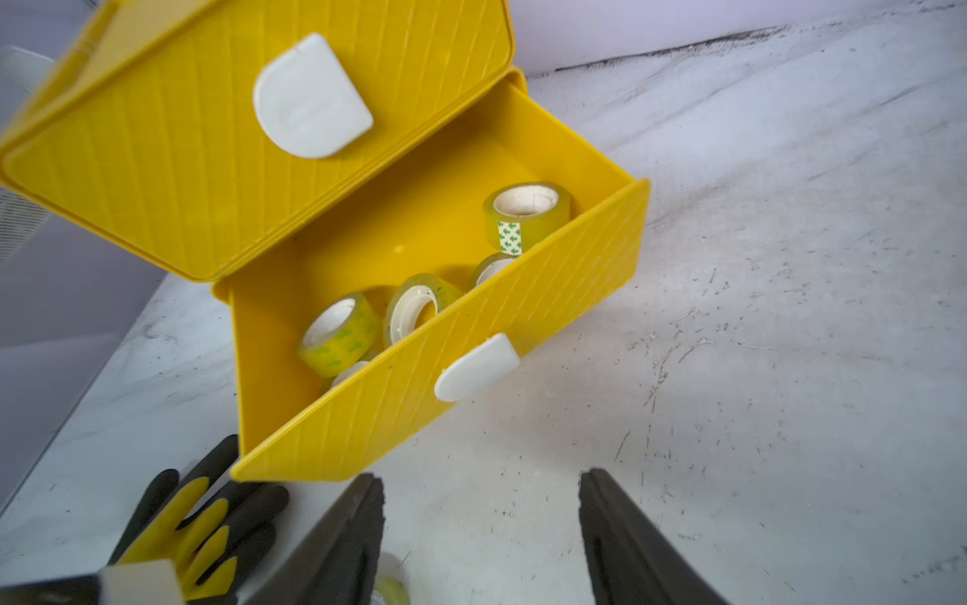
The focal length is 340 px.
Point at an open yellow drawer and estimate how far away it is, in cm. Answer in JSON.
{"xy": [550, 283], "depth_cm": 13.7}
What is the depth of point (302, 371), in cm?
18.7
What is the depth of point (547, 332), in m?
0.165
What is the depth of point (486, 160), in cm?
24.2
